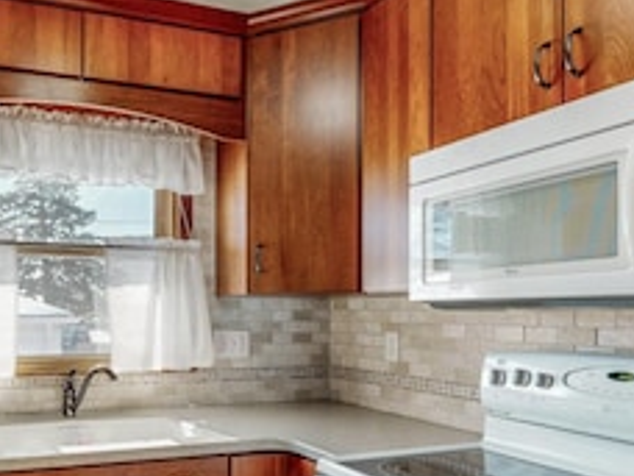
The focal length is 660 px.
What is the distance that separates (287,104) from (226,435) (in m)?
1.18

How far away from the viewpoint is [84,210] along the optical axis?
7.82 feet

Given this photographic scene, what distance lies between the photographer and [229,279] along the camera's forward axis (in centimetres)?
255

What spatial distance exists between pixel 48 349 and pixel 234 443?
0.84m

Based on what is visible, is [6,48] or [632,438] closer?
[632,438]

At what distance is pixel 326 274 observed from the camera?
234 cm

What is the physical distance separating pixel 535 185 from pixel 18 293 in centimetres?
165

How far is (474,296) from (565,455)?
1.47 feet

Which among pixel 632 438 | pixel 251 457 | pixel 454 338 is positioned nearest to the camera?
pixel 632 438

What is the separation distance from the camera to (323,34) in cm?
242

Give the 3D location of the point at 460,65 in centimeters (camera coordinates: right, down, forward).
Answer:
(34, -45, 199)

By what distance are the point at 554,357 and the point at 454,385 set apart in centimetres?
51

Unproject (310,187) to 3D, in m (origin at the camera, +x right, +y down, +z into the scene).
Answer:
(-0.05, -0.16, 2.40)

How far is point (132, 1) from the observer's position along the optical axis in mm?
2210

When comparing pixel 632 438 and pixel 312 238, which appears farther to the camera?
pixel 312 238

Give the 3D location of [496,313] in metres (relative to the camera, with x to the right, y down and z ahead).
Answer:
(0.51, 0.24, 2.22)

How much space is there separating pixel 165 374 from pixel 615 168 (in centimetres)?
162

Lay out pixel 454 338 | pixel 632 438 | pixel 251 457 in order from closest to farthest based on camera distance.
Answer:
1. pixel 632 438
2. pixel 251 457
3. pixel 454 338

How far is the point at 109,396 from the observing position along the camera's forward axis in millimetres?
2324

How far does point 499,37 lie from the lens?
1.88 meters

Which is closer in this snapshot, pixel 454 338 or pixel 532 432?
pixel 532 432

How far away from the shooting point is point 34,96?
202cm

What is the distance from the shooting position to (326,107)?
7.91ft
